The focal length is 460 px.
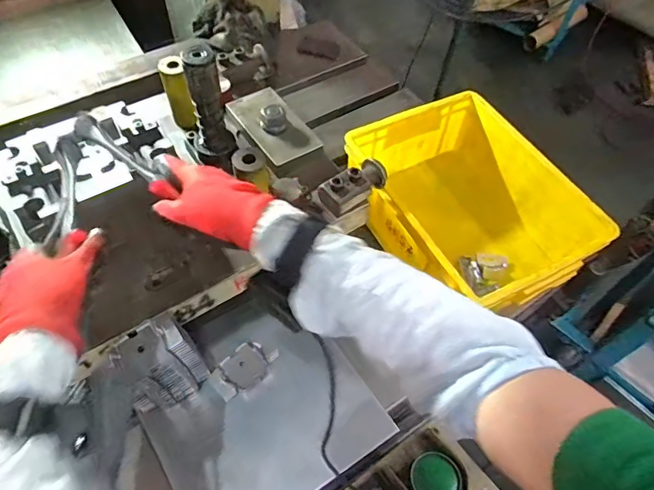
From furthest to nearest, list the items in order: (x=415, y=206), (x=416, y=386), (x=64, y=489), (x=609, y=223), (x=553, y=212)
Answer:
(x=415, y=206)
(x=553, y=212)
(x=609, y=223)
(x=416, y=386)
(x=64, y=489)

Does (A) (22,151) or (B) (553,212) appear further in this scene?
(B) (553,212)

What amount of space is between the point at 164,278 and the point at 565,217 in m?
0.589

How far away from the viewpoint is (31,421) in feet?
0.925

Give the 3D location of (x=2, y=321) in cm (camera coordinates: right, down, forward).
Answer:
(-22.4, 5.3, 31.9)

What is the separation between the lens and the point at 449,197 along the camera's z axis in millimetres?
833

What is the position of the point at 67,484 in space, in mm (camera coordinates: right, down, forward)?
(-154, 143, 275)

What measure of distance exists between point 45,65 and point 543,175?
1.088m

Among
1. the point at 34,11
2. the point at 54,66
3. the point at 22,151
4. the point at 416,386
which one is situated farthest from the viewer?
the point at 34,11

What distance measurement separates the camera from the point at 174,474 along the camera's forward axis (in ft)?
1.800

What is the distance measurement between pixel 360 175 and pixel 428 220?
25.9 centimetres

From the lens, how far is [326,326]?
1.285 feet

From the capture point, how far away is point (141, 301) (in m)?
0.554

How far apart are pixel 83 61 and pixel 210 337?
832mm

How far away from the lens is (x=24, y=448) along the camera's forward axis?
26.8 cm

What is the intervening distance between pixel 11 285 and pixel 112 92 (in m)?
0.647

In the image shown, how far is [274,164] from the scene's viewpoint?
649mm

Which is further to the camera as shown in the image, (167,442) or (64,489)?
(167,442)

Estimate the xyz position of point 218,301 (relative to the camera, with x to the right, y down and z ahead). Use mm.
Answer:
(-136, 71, 580)

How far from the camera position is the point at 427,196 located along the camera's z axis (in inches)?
33.20

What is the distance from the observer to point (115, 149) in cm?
47.1

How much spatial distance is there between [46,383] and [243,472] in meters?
0.343
